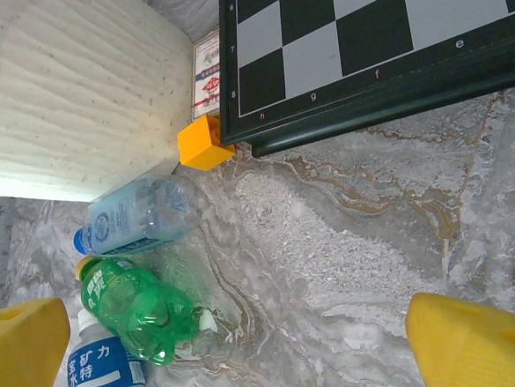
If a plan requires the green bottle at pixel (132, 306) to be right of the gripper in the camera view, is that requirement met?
No

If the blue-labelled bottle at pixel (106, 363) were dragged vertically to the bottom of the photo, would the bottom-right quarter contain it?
No

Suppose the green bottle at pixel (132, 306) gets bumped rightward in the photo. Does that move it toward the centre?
Yes

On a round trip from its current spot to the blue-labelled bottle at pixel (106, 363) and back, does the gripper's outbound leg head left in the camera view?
Yes

